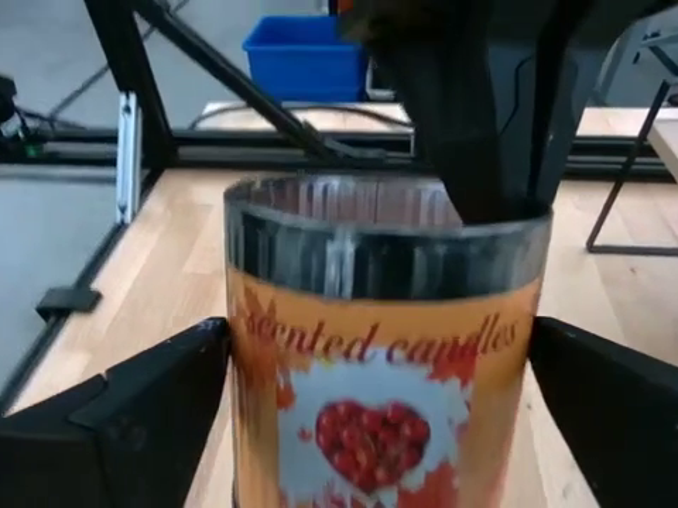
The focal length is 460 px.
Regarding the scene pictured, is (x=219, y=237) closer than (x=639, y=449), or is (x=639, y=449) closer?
(x=639, y=449)

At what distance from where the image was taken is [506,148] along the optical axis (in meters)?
0.11

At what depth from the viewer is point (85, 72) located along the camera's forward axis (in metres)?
2.97

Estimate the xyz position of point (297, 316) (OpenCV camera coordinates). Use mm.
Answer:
(-8, 11, 81)

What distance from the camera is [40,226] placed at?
1939 mm

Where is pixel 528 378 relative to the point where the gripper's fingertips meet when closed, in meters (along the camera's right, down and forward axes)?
(0.146, 0.083, 0.264)

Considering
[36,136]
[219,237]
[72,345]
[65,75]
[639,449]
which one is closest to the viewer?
[639,449]

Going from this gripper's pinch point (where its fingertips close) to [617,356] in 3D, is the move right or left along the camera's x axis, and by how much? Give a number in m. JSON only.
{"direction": "right", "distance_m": 0.041}

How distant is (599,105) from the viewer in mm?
2333

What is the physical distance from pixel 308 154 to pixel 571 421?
1.766ft

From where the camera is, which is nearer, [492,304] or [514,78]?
[492,304]

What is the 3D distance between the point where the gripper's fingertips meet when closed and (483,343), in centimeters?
3.0

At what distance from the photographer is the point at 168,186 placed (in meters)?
0.59

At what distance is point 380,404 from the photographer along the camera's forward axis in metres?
0.08

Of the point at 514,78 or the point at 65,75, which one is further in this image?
the point at 65,75

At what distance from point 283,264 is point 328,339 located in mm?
15

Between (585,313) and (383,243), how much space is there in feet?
1.35

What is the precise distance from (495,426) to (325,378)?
38 millimetres

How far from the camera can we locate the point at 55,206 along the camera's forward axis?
2.04m

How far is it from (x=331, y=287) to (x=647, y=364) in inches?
2.19

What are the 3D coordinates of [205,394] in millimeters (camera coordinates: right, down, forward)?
(-27, 29, 92)

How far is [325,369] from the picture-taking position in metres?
0.08

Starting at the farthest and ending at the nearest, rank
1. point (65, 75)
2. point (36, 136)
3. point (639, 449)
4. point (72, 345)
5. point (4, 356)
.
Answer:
point (65, 75)
point (4, 356)
point (36, 136)
point (72, 345)
point (639, 449)

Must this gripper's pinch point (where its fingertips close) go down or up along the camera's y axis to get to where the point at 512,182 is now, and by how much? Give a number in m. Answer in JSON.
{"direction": "up", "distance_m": 0.037}

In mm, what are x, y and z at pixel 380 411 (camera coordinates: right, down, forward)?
(8, 29, 83)

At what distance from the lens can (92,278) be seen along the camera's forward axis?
0.48 metres

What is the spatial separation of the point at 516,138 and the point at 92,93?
332.7 cm
